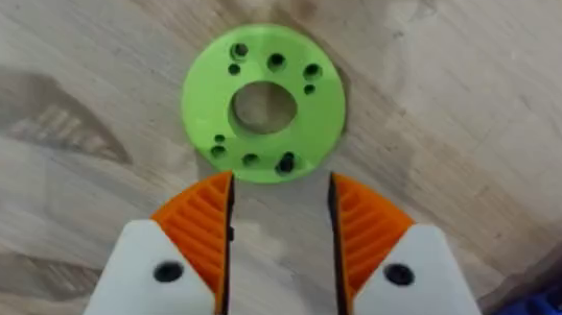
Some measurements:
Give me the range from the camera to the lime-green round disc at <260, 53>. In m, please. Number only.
0.195

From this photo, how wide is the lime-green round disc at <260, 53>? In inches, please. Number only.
3.6

